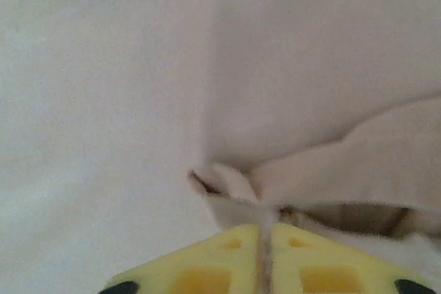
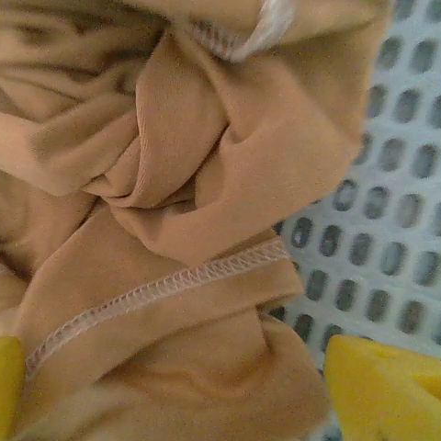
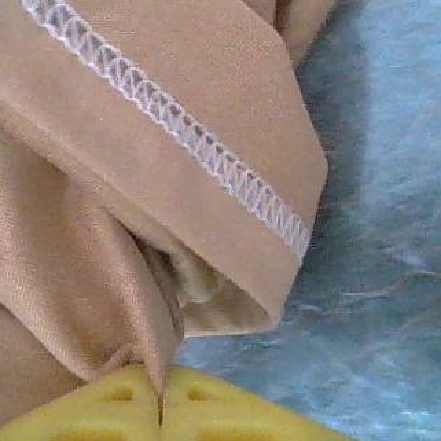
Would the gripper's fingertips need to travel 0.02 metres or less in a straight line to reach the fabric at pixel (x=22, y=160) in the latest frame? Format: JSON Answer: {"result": false}
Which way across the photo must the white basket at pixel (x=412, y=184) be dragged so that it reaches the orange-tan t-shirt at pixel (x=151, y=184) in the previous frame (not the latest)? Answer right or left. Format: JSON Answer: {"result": "left"}
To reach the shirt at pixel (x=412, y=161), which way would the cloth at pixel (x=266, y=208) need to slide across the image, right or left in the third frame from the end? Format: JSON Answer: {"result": "right"}
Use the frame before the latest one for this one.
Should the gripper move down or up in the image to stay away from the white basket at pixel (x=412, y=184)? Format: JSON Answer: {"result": "down"}
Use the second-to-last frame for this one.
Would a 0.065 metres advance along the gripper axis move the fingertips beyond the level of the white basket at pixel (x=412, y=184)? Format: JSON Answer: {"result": true}
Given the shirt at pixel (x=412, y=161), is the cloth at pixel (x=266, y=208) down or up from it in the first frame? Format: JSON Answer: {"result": "down"}
